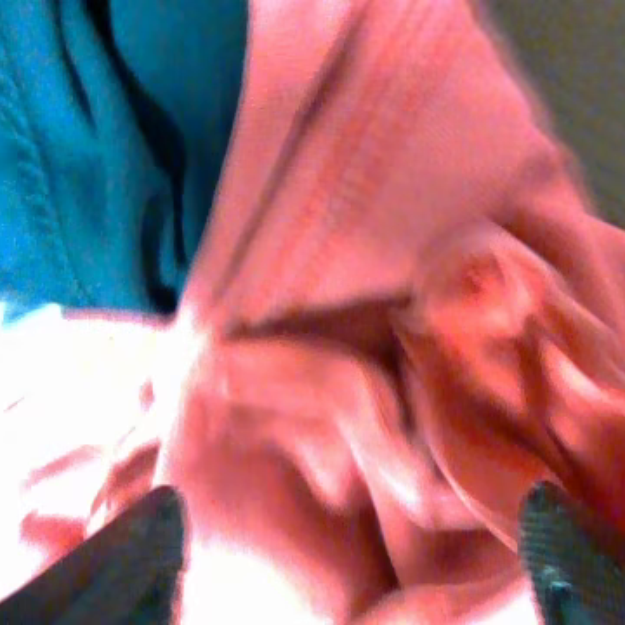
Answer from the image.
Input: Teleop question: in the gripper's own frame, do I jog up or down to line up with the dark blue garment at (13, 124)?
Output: Up.
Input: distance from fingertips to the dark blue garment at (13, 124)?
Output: Around 79 millimetres.
